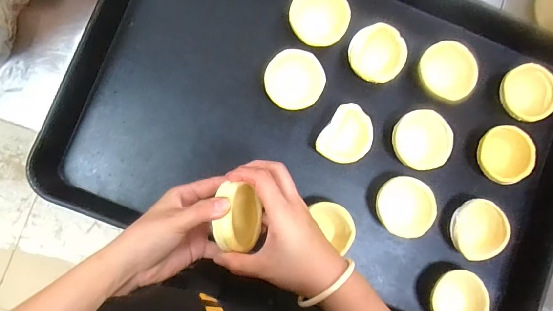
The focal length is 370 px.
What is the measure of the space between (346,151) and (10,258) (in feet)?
4.243

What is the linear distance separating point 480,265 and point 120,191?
446mm

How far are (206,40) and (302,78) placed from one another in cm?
12.8

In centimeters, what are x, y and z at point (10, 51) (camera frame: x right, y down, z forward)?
(-31.6, -12.4, 41.8)

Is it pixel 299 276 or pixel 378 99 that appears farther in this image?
pixel 378 99

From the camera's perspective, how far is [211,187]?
361mm

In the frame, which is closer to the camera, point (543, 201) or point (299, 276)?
point (299, 276)

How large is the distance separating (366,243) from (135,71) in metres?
0.356

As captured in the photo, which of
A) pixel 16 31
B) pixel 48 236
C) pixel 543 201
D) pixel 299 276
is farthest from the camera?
pixel 48 236

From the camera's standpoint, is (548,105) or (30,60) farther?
(548,105)

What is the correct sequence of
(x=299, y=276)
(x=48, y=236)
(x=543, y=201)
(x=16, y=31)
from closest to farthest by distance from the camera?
1. (x=299, y=276)
2. (x=16, y=31)
3. (x=543, y=201)
4. (x=48, y=236)

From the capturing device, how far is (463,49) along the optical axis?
468 mm

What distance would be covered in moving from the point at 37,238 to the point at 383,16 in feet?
4.301

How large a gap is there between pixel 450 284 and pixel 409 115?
0.681 ft

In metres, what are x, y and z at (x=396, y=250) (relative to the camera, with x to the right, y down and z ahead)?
(0.151, 0.119, 0.471)

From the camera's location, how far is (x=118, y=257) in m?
0.310

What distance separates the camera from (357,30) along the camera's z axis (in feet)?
1.509

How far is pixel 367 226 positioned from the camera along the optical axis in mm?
468

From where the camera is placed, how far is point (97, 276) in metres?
0.304

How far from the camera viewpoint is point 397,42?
456 millimetres

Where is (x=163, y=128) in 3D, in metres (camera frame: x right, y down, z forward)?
(-0.138, -0.034, 0.442)

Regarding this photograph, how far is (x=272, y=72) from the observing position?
17.15 inches

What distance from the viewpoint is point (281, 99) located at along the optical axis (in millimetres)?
441
